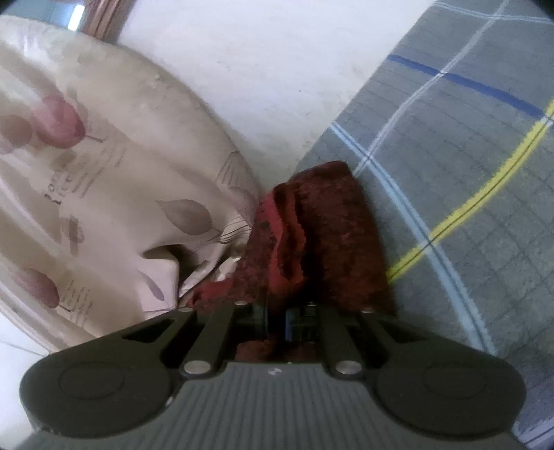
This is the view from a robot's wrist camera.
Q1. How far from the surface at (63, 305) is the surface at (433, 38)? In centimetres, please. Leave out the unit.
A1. 78.1

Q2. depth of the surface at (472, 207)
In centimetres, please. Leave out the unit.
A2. 9.5

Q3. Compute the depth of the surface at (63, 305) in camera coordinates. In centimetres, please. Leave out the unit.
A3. 43.3

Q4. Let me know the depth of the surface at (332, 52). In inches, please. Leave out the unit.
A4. 9.3

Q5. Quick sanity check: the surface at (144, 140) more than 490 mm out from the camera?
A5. no

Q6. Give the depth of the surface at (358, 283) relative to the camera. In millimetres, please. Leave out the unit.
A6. 121

